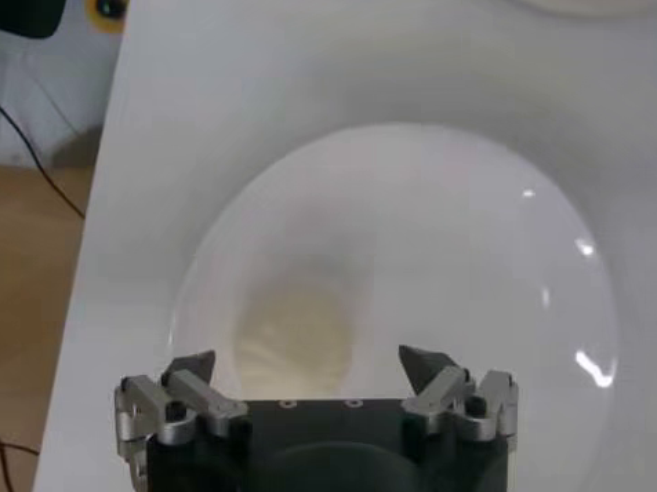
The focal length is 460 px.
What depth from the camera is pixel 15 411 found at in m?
0.941

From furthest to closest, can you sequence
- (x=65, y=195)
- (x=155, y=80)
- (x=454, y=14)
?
(x=65, y=195) → (x=454, y=14) → (x=155, y=80)

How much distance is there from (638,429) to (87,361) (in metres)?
0.416

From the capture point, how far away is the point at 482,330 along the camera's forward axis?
33.6 cm

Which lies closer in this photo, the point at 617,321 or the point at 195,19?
the point at 195,19

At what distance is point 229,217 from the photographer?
0.934 feet

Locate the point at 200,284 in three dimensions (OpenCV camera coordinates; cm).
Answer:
(-8.2, 2.5, 28.4)

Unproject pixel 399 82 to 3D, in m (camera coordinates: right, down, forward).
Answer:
(0.049, -0.115, 0.325)

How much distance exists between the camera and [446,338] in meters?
0.332

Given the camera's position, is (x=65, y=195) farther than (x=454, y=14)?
Yes

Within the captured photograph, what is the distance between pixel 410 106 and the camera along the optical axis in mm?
327

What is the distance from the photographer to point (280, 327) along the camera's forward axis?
0.304m

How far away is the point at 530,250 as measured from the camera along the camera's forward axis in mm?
335

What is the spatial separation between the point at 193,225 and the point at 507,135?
23.3 cm

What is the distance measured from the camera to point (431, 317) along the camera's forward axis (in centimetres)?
32.9

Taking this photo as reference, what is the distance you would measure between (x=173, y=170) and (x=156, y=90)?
0.176 feet

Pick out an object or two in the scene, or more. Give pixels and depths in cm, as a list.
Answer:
- baozi [293,336]: 30.6 cm

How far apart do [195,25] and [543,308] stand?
31.3 cm
